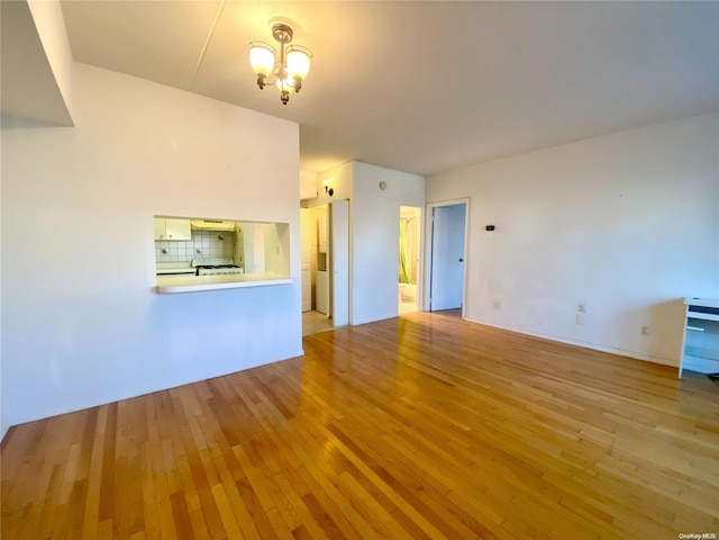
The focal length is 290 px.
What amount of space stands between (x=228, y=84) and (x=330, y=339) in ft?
10.1

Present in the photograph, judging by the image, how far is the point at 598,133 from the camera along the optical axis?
342 centimetres

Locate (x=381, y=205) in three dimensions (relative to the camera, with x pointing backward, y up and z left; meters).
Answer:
(-4.95, 1.11, -0.38)

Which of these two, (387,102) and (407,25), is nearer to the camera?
(407,25)

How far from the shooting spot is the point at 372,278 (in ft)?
16.2

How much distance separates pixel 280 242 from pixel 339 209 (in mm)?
1519

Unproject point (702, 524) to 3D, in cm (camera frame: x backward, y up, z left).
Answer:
(-133, -118, -159)

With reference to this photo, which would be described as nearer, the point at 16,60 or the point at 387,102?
the point at 16,60

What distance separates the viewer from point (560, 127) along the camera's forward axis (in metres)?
3.26

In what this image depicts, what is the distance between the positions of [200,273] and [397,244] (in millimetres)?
3253

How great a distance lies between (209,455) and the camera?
1.76 m

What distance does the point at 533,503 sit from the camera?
4.73ft

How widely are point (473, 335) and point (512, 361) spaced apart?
0.97 meters

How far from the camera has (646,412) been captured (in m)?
2.25

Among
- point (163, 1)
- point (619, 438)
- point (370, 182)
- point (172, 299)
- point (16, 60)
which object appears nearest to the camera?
point (16, 60)

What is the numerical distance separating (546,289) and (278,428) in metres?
3.91

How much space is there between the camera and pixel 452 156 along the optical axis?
14.3 feet

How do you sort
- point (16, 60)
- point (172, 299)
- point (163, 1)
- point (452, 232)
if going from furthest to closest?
point (452, 232)
point (172, 299)
point (163, 1)
point (16, 60)

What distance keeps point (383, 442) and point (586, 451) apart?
4.20ft

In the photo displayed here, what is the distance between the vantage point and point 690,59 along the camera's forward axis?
206 centimetres

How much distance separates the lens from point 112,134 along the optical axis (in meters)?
2.26

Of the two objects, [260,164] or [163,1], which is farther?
[260,164]

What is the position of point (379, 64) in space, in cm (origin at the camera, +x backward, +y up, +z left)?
(-214, 153, -15)
